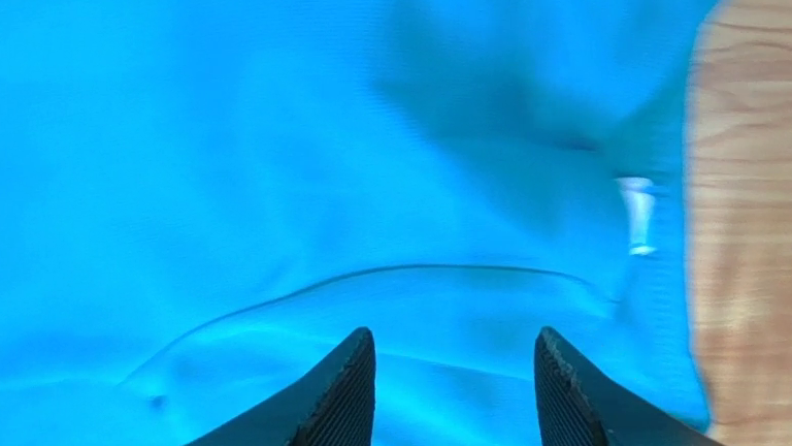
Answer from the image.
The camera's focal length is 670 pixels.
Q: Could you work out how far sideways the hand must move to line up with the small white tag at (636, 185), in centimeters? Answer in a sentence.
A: The arm's lateral step to align the jaws with the small white tag at (636, 185) is 5.5 cm right.
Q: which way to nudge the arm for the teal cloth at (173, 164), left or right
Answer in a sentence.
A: The lateral correction needed for the teal cloth at (173, 164) is to the left.
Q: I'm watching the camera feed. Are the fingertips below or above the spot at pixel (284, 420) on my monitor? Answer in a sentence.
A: The fingertips appear above the spot at pixel (284, 420) in the camera image.
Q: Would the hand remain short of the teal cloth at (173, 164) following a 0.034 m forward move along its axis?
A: yes
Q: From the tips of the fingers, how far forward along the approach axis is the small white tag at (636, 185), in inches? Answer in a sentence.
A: The gripper's remaining advance to be level with the small white tag at (636, 185) is 2.6 in.
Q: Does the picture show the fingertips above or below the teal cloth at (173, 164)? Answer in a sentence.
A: The fingertips appear below the teal cloth at (173, 164) in the picture.
